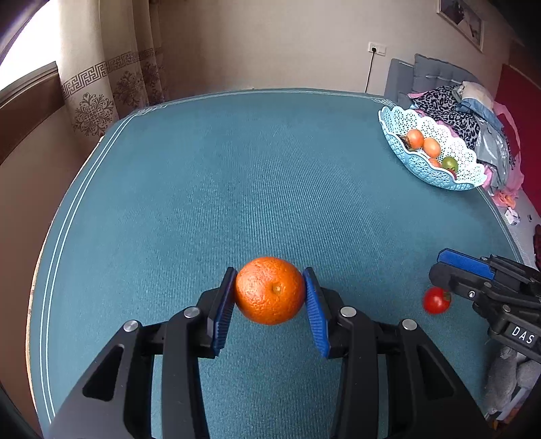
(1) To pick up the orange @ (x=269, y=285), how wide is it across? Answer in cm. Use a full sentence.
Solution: The true width of the orange @ (x=269, y=285) is 3.6 cm.
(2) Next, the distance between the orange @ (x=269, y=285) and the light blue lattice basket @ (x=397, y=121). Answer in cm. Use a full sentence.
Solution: The distance of the orange @ (x=269, y=285) from the light blue lattice basket @ (x=397, y=121) is about 38.9 cm.
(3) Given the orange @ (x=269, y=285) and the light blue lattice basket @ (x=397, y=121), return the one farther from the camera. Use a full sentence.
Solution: Seen from the camera, of the orange @ (x=269, y=285) and the light blue lattice basket @ (x=397, y=121) the further one is the light blue lattice basket.
